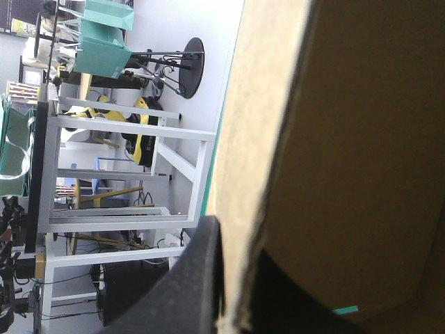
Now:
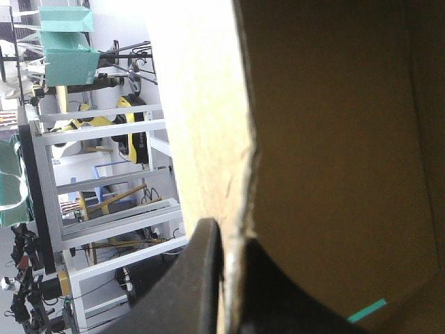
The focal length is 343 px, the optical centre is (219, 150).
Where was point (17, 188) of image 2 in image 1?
[19, 161]
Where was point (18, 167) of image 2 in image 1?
[27, 141]
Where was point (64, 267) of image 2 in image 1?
[43, 250]
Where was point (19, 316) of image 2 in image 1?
out of view
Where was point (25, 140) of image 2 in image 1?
[40, 117]
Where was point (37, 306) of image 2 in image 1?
[7, 282]
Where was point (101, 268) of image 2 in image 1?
[79, 260]
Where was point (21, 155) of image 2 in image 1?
[32, 130]
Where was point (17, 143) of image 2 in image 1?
[32, 118]
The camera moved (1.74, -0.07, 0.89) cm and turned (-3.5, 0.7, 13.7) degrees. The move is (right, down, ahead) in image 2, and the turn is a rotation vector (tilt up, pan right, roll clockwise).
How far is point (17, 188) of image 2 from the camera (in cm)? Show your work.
Same point in image 1: (19, 161)
Lens distortion: small
Corrected for the turn = (19, 161) rotated by (3.5, -0.7, -13.7) degrees = (20, 188)
Shift in x = 20 - 17 = 3 px, too small to triangulate
Estimated depth ≈ 193.5 cm
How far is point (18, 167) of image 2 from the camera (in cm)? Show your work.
Same point in image 1: (27, 141)
Lens distortion: small
Corrected for the turn = (27, 141) rotated by (3.5, -0.7, -13.7) degrees = (22, 167)
Shift in x = 22 - 18 = 4 px, too small to triangulate
Estimated depth ≈ 197.5 cm
